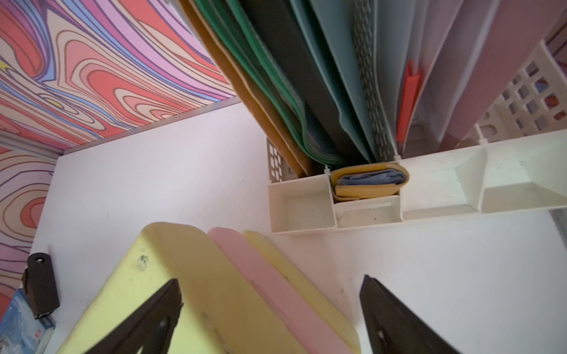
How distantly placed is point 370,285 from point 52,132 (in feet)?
2.914

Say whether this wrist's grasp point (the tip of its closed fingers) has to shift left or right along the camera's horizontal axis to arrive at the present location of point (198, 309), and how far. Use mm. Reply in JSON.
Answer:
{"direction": "left", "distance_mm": 44}

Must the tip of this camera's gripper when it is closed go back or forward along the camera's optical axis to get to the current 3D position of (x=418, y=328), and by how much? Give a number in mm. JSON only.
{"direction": "back", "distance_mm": 32}

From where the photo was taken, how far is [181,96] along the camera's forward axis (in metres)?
0.483

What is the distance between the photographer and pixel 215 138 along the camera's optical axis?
457 mm

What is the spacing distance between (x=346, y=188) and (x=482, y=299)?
0.212 m

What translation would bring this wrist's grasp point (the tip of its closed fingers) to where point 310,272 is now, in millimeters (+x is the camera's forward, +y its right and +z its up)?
(216, 57, -89)

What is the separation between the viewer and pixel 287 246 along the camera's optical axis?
13.12 inches

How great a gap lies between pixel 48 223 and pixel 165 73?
560mm

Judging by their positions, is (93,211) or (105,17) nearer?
(105,17)

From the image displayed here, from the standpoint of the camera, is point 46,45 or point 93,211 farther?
point 93,211

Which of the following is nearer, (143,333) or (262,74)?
(143,333)

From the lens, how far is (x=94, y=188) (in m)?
0.552

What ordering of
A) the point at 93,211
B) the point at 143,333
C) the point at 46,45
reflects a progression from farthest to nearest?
the point at 93,211, the point at 46,45, the point at 143,333

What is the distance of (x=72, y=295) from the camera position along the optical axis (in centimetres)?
46.7

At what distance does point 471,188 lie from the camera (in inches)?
9.42

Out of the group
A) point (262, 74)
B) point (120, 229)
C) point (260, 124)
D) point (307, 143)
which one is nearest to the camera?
point (262, 74)

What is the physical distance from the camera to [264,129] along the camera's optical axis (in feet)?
0.533

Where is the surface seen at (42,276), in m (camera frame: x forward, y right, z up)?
(0.500, -0.584, -0.234)

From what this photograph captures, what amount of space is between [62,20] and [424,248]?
0.657 meters

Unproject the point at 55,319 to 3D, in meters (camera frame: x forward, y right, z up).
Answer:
(0.463, -0.509, -0.311)

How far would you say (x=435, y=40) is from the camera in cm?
11.8

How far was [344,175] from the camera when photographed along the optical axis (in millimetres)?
228

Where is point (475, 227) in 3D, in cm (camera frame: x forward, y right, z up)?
(26.1, 26.6, -6.2)

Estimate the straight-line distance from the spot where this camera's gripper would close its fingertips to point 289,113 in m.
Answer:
0.117

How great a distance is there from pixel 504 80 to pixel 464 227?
20.2cm

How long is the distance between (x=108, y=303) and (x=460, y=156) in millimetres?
356
